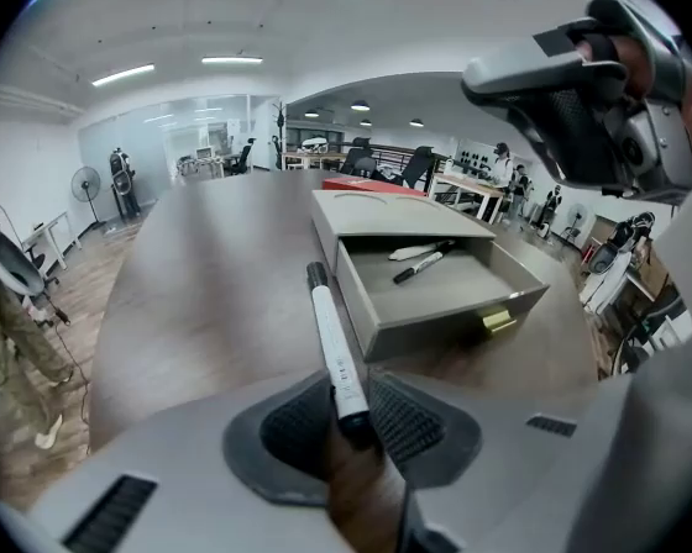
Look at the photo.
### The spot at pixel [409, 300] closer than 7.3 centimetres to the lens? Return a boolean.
False

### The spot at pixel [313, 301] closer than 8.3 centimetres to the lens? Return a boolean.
False

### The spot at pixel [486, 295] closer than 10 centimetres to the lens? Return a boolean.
False

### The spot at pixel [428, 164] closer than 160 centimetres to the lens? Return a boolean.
False

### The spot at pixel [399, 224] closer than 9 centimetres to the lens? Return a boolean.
False

